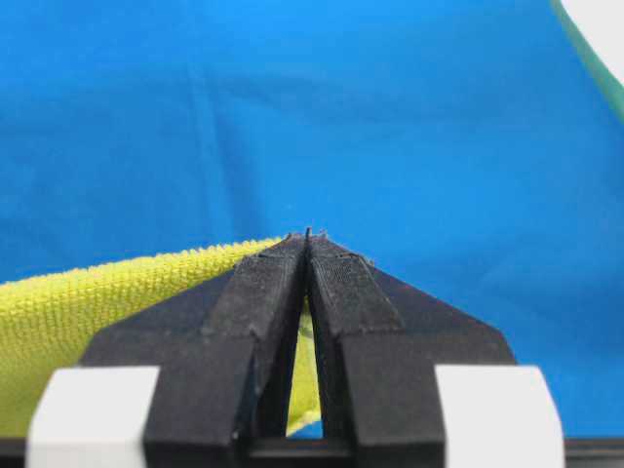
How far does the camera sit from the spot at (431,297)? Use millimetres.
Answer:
Approximately 111 millimetres.
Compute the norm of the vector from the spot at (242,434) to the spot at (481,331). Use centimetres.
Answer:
Approximately 3.8 centimetres.
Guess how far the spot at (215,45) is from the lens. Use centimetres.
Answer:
Approximately 38.7 centimetres.
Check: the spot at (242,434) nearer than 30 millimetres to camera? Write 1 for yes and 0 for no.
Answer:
0
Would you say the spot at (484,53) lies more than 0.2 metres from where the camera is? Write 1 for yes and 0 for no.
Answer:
1
